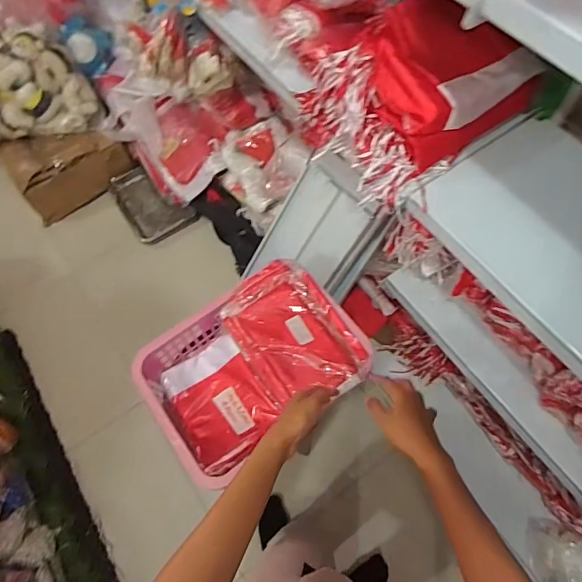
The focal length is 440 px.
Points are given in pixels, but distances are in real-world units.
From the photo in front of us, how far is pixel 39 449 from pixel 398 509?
104.3 cm

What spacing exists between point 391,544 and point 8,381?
4.122 feet

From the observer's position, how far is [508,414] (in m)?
0.987

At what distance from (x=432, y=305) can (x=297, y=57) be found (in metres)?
0.634

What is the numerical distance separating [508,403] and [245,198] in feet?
3.089

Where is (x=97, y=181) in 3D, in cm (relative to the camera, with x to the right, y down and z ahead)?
(-74.9, -42.6, 172.6)

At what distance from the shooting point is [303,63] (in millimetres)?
900

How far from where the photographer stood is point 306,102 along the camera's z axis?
0.887m

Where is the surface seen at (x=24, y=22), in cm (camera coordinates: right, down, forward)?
(-93.5, -94.3, 155.0)

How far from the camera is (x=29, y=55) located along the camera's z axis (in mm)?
1508

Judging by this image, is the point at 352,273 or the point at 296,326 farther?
the point at 352,273

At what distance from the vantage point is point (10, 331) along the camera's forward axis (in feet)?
5.009

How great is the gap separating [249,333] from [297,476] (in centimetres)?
62.1

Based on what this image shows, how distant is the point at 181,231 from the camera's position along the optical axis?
165.0 cm

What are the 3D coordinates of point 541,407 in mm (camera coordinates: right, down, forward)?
(533, 248, 946)

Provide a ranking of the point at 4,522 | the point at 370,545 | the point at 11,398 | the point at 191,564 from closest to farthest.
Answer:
1. the point at 191,564
2. the point at 4,522
3. the point at 370,545
4. the point at 11,398

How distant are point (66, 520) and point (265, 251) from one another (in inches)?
36.53

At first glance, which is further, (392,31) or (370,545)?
(370,545)

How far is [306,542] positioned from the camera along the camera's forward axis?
1.267 metres

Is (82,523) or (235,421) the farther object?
(82,523)

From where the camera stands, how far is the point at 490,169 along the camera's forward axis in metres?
0.795

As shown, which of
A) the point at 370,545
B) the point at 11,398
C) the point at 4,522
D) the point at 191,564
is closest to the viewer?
the point at 191,564

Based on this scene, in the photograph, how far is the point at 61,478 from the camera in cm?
130.5
